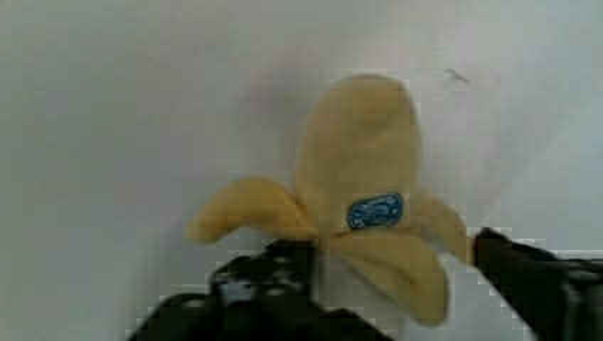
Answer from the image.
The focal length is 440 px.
In this image, is the banana located at (x=356, y=164) over 0.07 metres away from the camera?
1. No
2. Yes
Answer: 2
distance camera pixel (x=471, y=98)
1. 0.17 metres
2. 0.11 metres
Answer: 1
What's the distance to pixel (x=279, y=81) from the camera position?
1. 0.17 metres
2. 0.10 metres
Answer: 1
Give the depth of pixel (x=241, y=300) relative to the camera.
1. 0.37 metres
2. 0.11 metres
3. 0.20 metres
Answer: 2
